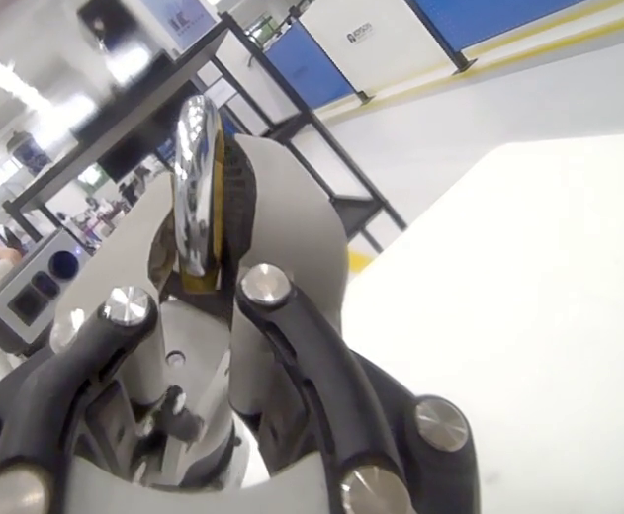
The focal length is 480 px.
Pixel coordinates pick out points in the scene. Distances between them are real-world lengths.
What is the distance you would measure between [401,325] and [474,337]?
9.9cm

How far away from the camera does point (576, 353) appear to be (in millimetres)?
392

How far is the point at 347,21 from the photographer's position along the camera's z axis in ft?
10.969

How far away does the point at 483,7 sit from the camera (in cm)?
264.5

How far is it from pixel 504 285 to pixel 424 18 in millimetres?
2897

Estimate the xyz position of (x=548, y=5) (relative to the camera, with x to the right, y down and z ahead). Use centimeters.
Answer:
(119.6, -125.9, 241.9)

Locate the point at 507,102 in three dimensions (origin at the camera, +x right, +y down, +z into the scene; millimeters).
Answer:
(969, -770, 2447)

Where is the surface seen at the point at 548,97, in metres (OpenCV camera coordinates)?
(1.032, -0.702, 2.180)

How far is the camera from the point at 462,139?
254.6 centimetres

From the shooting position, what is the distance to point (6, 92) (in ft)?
15.770

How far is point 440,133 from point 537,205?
93.30 inches

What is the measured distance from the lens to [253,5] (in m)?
5.504

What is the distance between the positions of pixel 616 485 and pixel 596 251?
0.688ft

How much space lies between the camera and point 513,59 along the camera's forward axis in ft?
8.713

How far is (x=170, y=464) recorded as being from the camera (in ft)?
0.665

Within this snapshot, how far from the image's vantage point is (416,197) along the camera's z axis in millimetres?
2437
